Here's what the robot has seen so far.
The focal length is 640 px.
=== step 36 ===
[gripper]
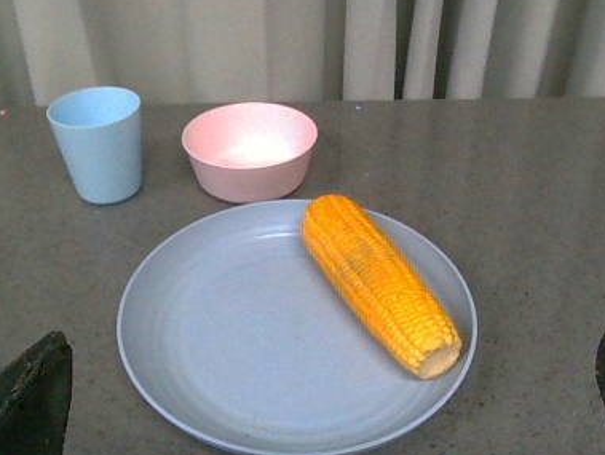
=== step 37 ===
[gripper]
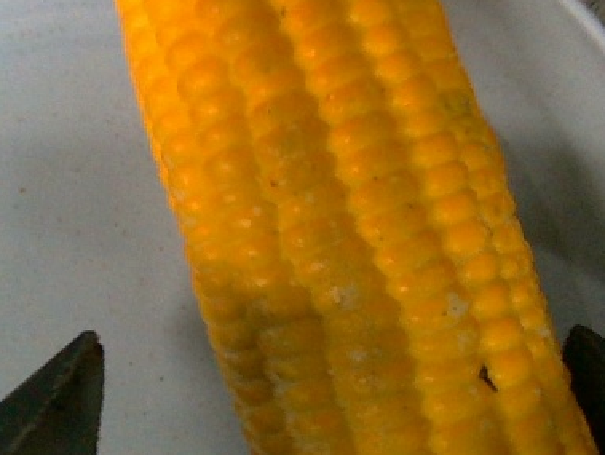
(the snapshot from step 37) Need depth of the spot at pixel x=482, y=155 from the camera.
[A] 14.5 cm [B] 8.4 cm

[B]

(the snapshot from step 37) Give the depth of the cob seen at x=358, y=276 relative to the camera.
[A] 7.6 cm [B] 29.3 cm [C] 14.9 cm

[A]

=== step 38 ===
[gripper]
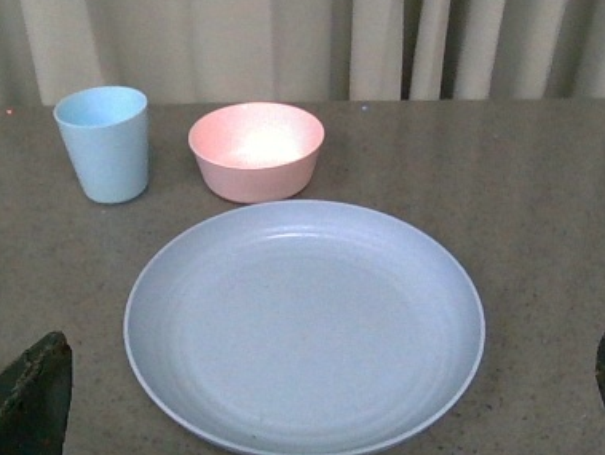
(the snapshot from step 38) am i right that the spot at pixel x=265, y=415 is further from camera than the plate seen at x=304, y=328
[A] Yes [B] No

[B]

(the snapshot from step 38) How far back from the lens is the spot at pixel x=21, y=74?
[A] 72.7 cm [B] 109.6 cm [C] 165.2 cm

[A]

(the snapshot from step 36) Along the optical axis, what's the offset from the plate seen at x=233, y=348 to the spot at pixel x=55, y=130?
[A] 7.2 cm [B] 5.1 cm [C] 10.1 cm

[C]

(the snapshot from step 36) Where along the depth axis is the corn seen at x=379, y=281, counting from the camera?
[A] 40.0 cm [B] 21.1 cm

[A]

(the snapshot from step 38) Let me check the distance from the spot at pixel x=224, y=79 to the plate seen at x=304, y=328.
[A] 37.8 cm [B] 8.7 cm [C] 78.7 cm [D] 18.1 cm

[A]

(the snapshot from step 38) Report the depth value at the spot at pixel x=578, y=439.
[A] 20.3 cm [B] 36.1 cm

[B]

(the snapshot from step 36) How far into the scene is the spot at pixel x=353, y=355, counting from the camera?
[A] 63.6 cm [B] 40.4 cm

[B]

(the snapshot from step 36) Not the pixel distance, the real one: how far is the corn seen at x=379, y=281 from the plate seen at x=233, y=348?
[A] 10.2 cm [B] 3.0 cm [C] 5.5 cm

[A]

